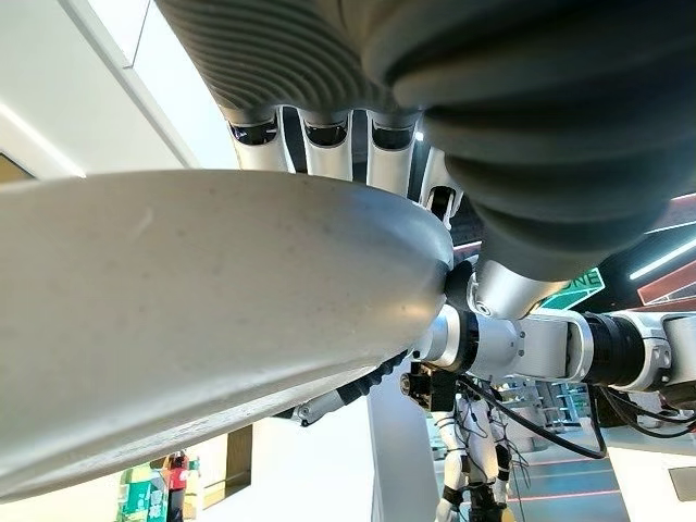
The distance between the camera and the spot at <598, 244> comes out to 7 cm.
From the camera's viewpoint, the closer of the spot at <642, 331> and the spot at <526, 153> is the spot at <526, 153>.
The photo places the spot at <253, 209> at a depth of 7 cm.
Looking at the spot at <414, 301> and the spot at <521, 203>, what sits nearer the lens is the spot at <521, 203>.
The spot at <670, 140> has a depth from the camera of 5 cm.
